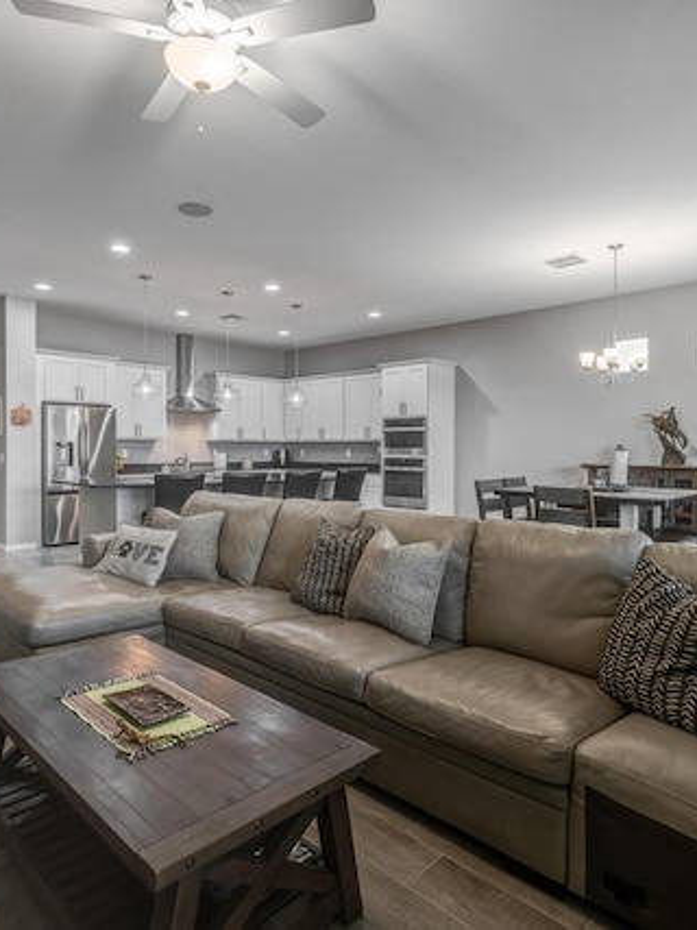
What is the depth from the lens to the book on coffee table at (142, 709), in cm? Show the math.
Edges: (105, 695), (189, 710)
True size parallel to the image plane ~ 24.5 cm
Size in the image = sqrt((189 - 105)**2 + (710 - 695)**2) = 85 px
Focal length ~ 620 px
Distance = focal length * true size / size in the image = 620 * 24.5 / 85 = 178.7 cm
